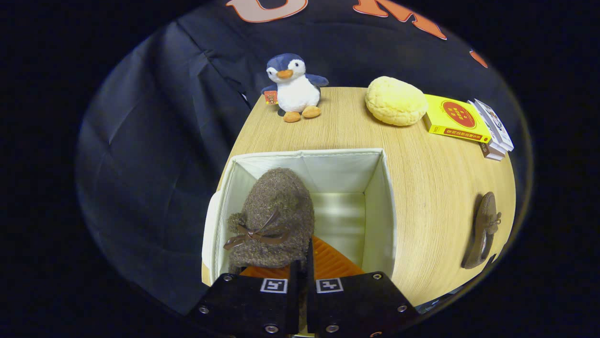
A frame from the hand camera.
From where the camera sits, does the plush penguin at (x=293, y=87) lie nearer than the yellow bun-shaped cushion at (x=396, y=101)? Answer yes or no.
Answer:
no
Note to self: check how much farther pixel (x=404, y=189) is from the camera than the white fabric storage box at (x=381, y=186). Answer in a sentence.
Answer:
The additional distance from the camera to pixel (x=404, y=189), beyond the white fabric storage box at (x=381, y=186), is 0.110 metres.
Estimate how far the white fabric storage box at (x=381, y=186) lies from the yellow bun-shaped cushion at (x=396, y=101) in the physical scene. Answer in a sentence.
Answer:
As the crow flies, the yellow bun-shaped cushion at (x=396, y=101) to the white fabric storage box at (x=381, y=186) is 0.258 metres.
checking depth order, pixel (x=366, y=264) or pixel (x=339, y=238) nearer the camera? Answer in a sentence.
Answer:
Of pixel (x=339, y=238) and pixel (x=366, y=264), the one nearer the lens is pixel (x=366, y=264).
How much distance separates the camera from pixel (x=169, y=168)? Answer in a sentence.
Answer:
Seen from the camera, pixel (x=169, y=168) lies at a depth of 0.504 metres.
Find which of pixel (x=399, y=208) and pixel (x=332, y=62) lies farther from the camera. Answer in a sentence.
Answer:
Of pixel (x=399, y=208) and pixel (x=332, y=62), the one sitting further away is pixel (x=332, y=62).
Give the depth of pixel (x=362, y=117) relative to the camera. Tell me briefly.
Answer:
The camera sees pixel (x=362, y=117) at a depth of 0.392 metres.
